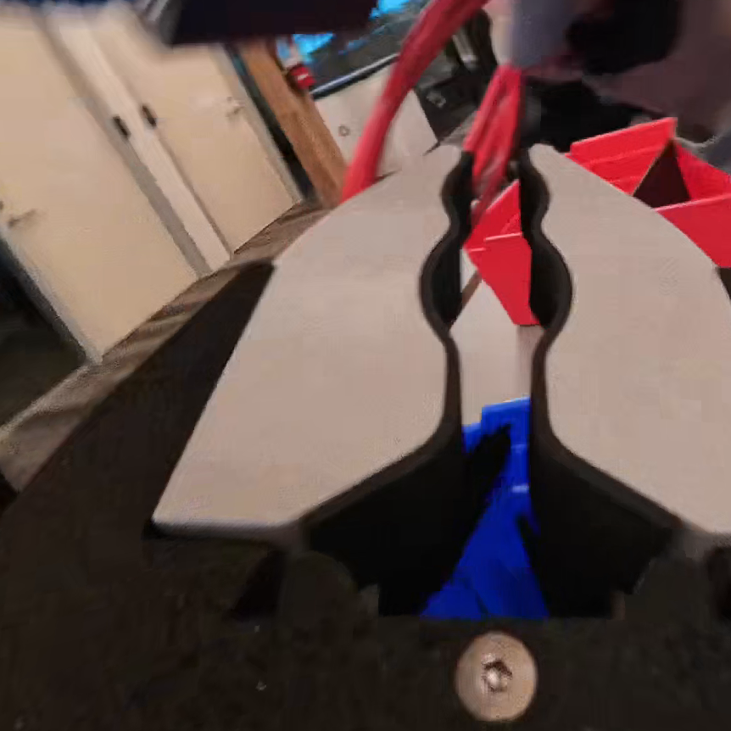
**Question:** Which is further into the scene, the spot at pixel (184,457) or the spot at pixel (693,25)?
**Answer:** The spot at pixel (693,25)

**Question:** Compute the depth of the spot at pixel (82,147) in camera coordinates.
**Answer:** 439.7 cm

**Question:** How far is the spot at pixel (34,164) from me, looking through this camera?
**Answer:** 417.0 cm

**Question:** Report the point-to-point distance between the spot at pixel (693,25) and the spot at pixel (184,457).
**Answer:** 23.0 cm

